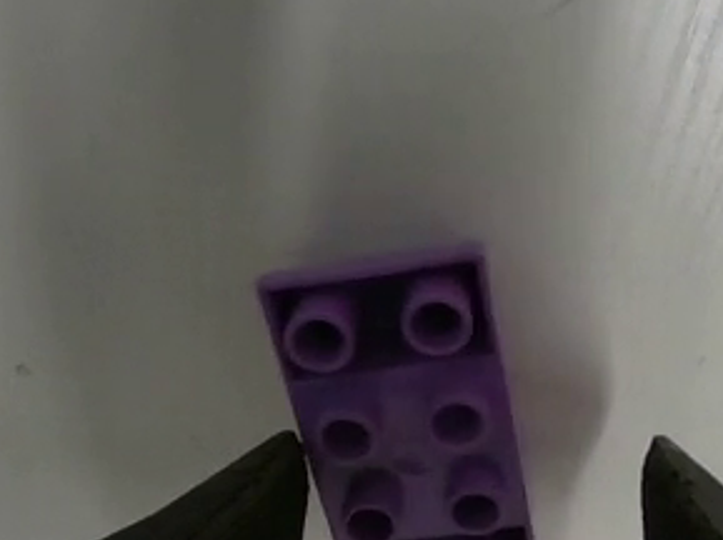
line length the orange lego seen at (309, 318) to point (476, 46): orange lego not found
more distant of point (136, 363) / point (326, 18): point (136, 363)
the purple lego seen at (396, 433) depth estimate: 0.140 m
